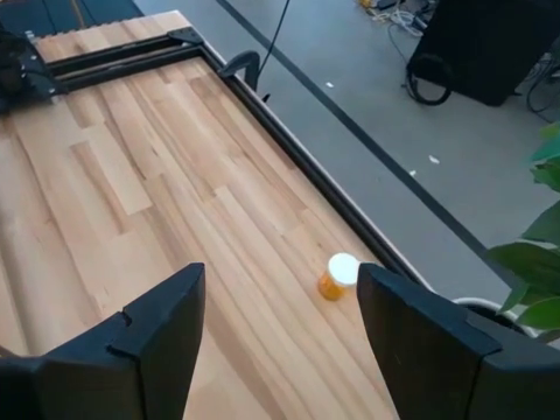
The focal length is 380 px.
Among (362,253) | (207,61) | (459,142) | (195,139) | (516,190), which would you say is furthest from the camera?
(459,142)

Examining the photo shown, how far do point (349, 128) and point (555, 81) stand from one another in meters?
1.536

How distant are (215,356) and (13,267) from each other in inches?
11.64

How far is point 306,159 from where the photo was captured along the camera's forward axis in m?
0.672

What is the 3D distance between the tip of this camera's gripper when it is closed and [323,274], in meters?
0.435

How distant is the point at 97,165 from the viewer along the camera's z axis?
59.9cm

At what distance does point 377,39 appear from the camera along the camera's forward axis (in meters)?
2.635

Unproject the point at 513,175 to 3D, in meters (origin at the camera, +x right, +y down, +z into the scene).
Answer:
(1.203, -0.178, 2.041)

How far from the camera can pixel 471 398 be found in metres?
0.063

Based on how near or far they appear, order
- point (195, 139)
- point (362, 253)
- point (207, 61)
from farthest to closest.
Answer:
point (207, 61) → point (195, 139) → point (362, 253)

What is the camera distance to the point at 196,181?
61.7 centimetres

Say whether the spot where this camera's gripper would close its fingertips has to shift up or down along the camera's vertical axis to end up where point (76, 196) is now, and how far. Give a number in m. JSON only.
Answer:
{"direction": "up", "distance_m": 0.040}

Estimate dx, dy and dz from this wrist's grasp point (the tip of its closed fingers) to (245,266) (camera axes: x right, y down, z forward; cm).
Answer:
(-5.3, 6.2, 43.7)

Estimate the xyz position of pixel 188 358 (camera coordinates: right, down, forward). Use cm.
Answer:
(-2.1, 3.4, 8.5)

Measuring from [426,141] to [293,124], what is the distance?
2.367ft

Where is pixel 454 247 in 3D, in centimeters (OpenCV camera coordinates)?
(75.6, 16.5, 170.6)

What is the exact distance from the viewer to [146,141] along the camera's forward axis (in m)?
0.645

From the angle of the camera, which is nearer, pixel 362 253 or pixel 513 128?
pixel 362 253

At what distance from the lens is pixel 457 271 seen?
1641 millimetres

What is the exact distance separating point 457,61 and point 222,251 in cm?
213.0

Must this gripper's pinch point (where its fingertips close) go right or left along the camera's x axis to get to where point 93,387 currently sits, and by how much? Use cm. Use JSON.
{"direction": "left", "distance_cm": 2.4}

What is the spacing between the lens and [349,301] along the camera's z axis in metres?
0.545

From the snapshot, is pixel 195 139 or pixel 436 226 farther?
pixel 436 226

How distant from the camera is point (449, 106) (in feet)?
7.553

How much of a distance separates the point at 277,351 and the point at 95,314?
23.8 cm

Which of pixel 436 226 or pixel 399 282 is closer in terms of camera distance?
pixel 399 282

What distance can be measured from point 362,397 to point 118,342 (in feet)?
1.584
